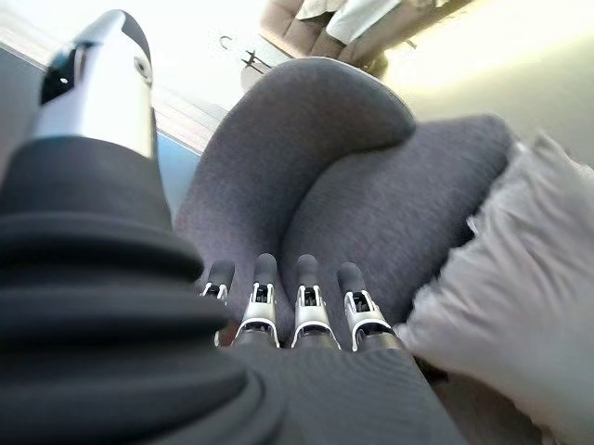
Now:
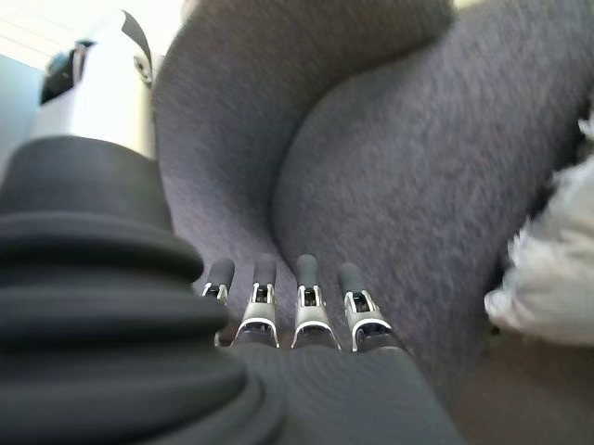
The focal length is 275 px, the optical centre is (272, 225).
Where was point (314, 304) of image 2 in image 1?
on the gripper
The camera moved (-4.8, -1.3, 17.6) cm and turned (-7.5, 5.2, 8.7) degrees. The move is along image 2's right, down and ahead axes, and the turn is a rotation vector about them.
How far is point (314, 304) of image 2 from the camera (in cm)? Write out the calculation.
In image 1: it moves with the camera, so can't triangulate
Depth by eye ≈ 12.4 cm
